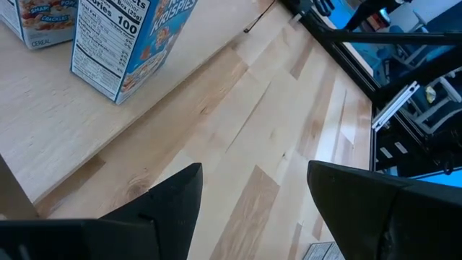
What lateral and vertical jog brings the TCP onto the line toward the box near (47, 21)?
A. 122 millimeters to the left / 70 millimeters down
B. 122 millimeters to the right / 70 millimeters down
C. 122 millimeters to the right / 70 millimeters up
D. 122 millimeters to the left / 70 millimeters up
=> D. 122 millimeters to the left / 70 millimeters up
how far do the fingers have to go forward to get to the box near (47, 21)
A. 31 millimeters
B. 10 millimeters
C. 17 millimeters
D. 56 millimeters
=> D. 56 millimeters
